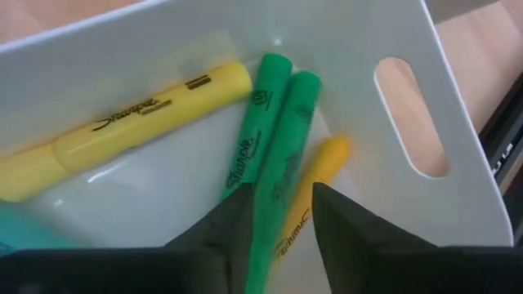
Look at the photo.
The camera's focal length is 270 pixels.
Lining my fingers up with the green marker near [292, 140] takes a sideways move of 0.008 metres to the right.
For the fingertips to be even with the green marker near [292, 140], the arm must advance 0.041 metres.
